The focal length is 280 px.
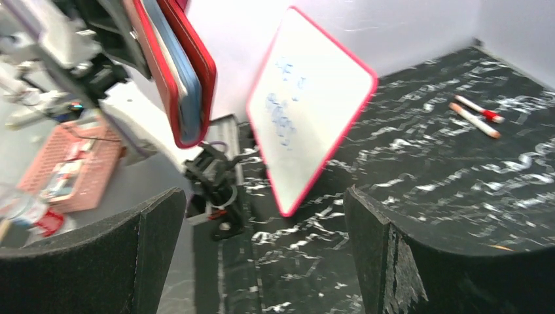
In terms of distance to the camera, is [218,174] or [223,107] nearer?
[218,174]

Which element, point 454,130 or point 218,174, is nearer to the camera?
point 218,174

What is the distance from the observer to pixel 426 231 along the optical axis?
0.274 feet

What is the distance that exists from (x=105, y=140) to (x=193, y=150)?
0.478 m

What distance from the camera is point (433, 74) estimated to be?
0.748 metres

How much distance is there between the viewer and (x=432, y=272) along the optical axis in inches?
2.61

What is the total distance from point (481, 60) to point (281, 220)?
0.668 m

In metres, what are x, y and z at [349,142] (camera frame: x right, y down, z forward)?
(0.167, -0.040, 0.660)

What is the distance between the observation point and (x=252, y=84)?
31.35 inches

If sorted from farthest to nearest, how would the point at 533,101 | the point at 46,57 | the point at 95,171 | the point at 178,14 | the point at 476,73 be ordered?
the point at 95,171 > the point at 476,73 > the point at 533,101 > the point at 46,57 > the point at 178,14

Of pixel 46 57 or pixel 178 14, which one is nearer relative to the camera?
pixel 178 14

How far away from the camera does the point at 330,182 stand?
1.967 ft

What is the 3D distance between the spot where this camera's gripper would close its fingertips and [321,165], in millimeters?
321

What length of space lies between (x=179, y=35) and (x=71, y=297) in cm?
11.6

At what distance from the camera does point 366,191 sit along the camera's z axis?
559 mm

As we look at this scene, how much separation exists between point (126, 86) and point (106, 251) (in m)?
0.517

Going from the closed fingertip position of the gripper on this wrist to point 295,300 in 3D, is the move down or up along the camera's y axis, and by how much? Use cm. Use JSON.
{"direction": "down", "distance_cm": 21.0}

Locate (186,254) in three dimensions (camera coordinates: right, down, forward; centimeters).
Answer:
(-18.6, 19.2, 57.2)

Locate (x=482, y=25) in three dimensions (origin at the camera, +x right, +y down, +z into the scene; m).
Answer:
(0.565, -0.373, 0.776)

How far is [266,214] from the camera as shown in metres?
0.588

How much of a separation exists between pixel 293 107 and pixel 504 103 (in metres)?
0.466

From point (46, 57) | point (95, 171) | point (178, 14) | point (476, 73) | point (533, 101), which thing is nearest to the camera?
point (178, 14)

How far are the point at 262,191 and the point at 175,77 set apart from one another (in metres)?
0.517

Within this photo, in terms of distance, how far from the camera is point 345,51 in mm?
458

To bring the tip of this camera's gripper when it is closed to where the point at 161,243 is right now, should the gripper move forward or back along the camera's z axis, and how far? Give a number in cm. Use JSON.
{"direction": "back", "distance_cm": 3.1}

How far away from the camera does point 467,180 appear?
51.7 cm

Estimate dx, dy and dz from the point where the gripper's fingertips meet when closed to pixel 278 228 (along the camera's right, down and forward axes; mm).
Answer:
(9, 117, 408)
